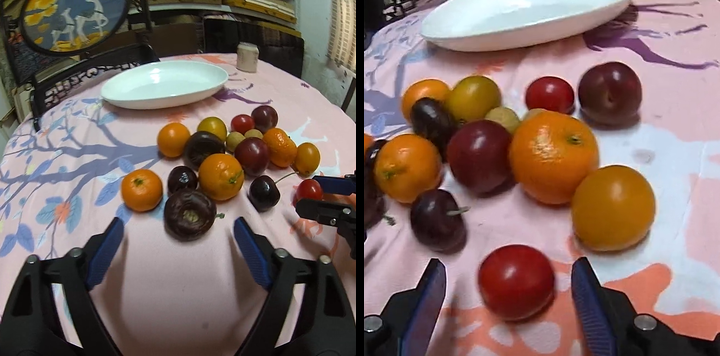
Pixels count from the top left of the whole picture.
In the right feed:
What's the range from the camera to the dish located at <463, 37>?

~23.8 cm

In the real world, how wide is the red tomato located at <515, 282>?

~3.1 cm

